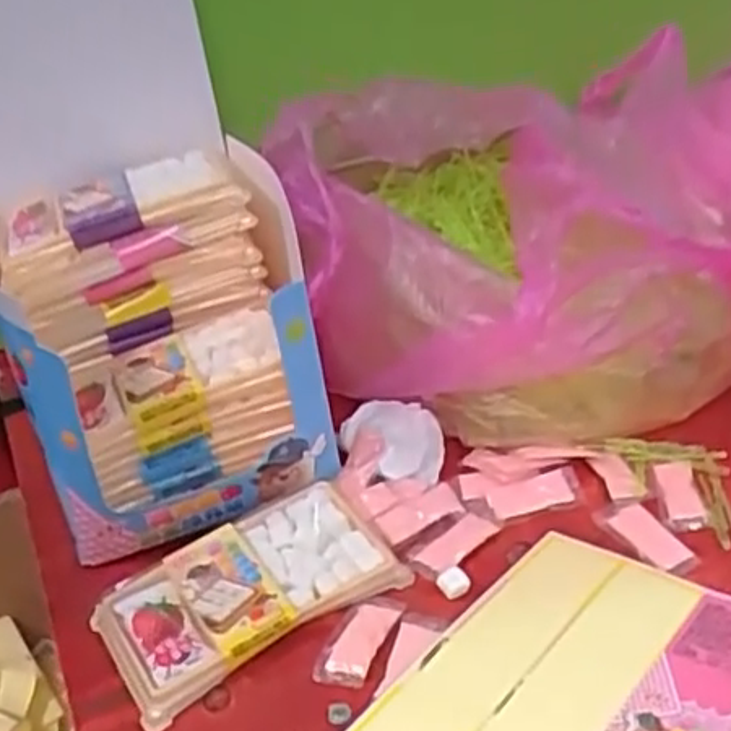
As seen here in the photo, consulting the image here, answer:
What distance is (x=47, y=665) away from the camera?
123.3 centimetres

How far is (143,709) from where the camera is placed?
0.424m

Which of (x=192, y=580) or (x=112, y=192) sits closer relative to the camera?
(x=192, y=580)

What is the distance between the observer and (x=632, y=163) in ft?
2.220

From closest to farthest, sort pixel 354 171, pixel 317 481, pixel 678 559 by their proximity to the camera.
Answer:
1. pixel 678 559
2. pixel 317 481
3. pixel 354 171

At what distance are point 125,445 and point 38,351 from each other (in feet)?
0.249

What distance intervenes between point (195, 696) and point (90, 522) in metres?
0.112

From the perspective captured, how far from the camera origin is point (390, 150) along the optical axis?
0.657 m

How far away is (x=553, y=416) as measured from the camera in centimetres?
51.9

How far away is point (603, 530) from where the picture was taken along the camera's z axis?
481 millimetres

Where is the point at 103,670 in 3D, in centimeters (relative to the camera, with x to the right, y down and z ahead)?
(-12.2, 14.2, 45.2)

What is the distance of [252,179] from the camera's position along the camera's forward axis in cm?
55.1

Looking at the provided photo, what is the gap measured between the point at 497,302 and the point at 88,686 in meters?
0.278

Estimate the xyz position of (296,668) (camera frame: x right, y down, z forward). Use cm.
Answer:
(-3.1, 13.7, 43.5)

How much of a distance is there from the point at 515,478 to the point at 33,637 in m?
0.924

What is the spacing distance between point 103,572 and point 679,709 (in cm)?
29.3

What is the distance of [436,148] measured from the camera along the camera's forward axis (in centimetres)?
63.5

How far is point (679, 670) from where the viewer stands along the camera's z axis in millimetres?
397

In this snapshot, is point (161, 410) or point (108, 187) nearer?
point (161, 410)

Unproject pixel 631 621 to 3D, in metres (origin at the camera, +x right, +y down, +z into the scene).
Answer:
(0.116, 0.112, 0.418)

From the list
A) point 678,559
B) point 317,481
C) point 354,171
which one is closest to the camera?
point 678,559

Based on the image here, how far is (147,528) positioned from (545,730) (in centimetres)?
22.3

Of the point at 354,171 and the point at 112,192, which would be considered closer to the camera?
the point at 112,192
